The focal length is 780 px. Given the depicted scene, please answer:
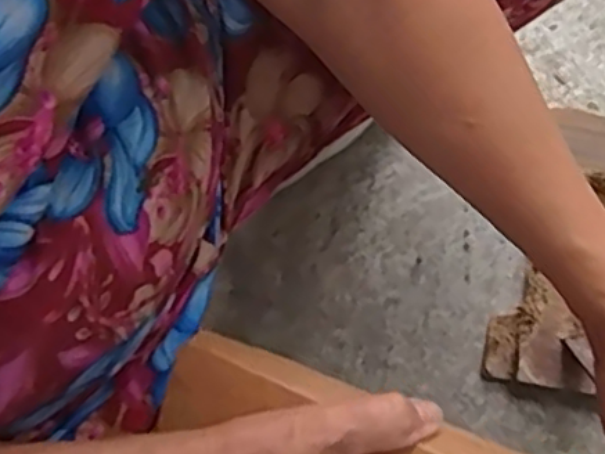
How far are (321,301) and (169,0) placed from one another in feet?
1.104

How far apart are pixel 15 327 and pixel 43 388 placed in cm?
3.4

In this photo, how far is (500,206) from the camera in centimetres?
35.1

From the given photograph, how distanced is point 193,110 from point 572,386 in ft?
1.212

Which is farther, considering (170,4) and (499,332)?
(499,332)

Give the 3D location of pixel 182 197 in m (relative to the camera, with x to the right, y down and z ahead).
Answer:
(-0.048, -0.013, 0.342)

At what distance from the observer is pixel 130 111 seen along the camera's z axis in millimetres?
324

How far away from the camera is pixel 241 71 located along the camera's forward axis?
15.25 inches

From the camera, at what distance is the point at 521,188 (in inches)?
13.20

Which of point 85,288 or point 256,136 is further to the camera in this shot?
point 256,136

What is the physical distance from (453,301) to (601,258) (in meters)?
0.277

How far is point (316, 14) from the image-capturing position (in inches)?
12.83

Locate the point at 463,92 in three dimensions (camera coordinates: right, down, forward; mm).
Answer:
(68, -57, 325)

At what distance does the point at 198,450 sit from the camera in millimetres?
337

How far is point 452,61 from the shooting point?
0.322 meters

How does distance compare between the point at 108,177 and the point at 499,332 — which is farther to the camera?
the point at 499,332

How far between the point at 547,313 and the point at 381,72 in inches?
12.57

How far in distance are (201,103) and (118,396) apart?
0.488 ft

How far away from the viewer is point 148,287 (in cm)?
34.8

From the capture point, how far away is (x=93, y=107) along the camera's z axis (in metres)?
0.316

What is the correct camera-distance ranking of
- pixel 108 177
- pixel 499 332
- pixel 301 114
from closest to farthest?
pixel 108 177
pixel 301 114
pixel 499 332

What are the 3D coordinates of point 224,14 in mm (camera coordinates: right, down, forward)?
(-35, -101, 381)

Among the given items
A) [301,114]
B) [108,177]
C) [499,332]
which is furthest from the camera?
[499,332]
